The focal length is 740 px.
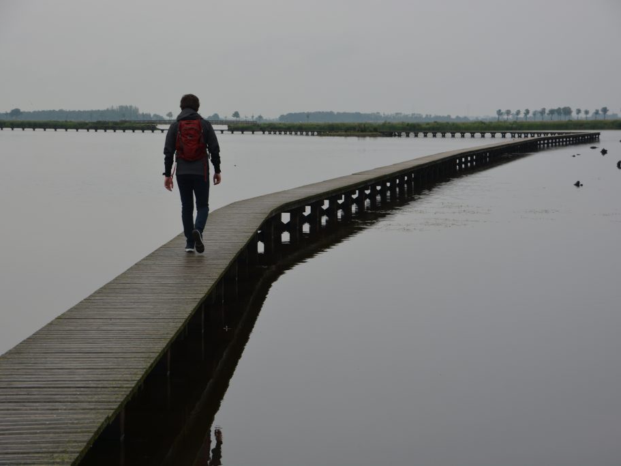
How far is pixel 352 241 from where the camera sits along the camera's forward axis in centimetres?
1751

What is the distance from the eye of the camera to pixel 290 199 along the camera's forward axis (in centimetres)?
1748

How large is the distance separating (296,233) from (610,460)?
11800 mm

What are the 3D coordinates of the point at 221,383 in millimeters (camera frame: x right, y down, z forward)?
(-957, 1615, 7915)

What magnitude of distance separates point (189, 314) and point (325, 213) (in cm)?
1399

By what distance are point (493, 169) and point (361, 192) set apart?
2153cm

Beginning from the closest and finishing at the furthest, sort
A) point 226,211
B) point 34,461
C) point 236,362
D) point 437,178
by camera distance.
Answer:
point 34,461 → point 236,362 → point 226,211 → point 437,178

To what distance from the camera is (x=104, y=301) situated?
826 cm

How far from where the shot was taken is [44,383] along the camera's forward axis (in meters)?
5.55

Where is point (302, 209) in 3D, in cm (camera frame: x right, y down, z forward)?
(-20, -58, 1792)

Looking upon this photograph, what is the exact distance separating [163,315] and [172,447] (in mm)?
1714

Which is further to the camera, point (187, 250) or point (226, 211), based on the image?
point (226, 211)

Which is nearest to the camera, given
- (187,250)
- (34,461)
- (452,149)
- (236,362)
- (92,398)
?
(34,461)

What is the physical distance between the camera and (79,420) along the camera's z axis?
193 inches

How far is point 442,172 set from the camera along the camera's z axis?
38.3 metres

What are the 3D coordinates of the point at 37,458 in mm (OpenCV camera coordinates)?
(-1614, 1336, 4363)

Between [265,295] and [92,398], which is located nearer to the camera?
[92,398]

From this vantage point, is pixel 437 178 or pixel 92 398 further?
pixel 437 178

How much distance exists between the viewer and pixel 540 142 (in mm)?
71551

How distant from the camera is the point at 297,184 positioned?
35.4 m

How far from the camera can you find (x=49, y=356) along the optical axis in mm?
6229

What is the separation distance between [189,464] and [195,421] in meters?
0.91

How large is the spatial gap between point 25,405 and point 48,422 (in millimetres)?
382
